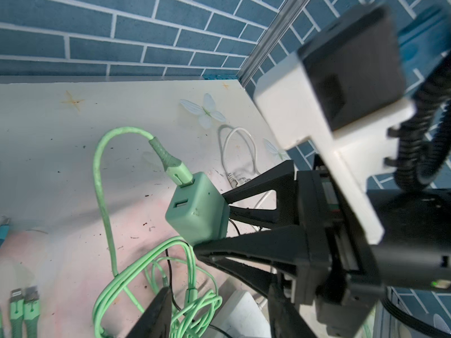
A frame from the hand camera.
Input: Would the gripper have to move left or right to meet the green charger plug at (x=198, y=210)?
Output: Left.
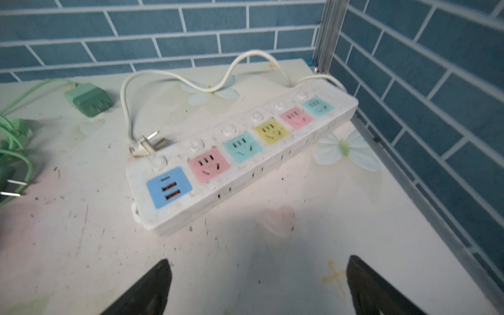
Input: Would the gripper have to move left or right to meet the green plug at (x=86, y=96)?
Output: Left.
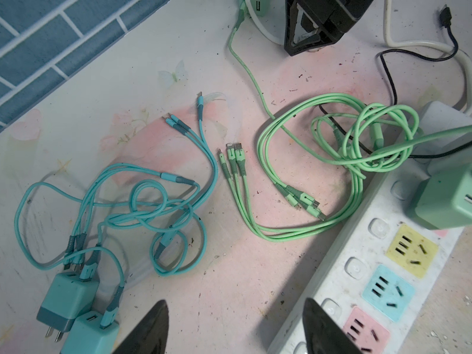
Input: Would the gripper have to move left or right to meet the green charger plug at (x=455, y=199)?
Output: Right.
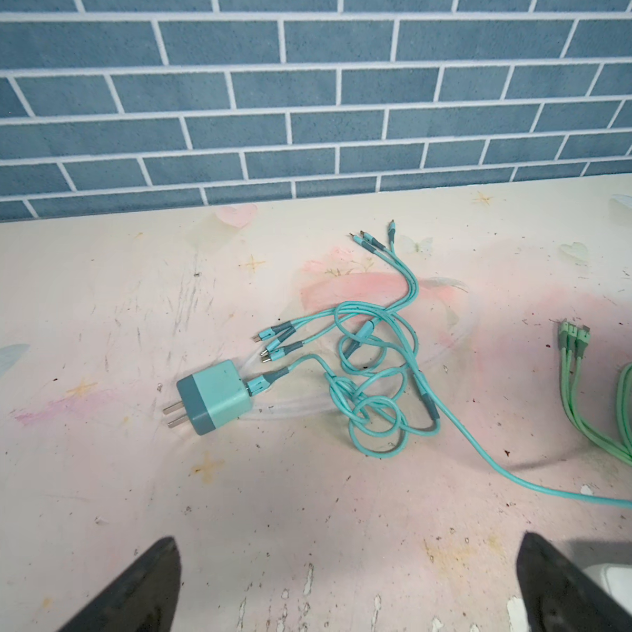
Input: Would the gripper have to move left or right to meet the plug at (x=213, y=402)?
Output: Left.
